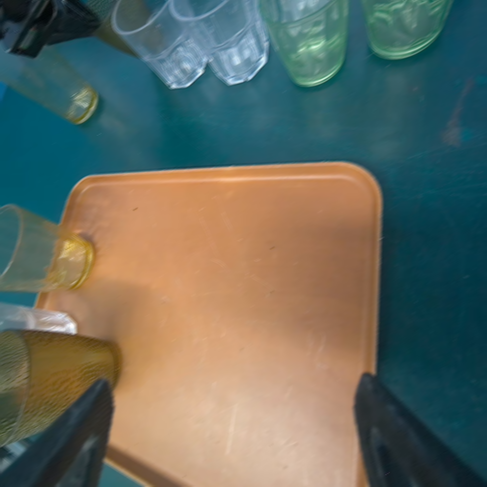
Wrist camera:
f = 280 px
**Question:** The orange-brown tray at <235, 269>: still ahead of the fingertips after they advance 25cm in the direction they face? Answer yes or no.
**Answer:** no

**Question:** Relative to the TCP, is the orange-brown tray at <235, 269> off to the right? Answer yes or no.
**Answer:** yes

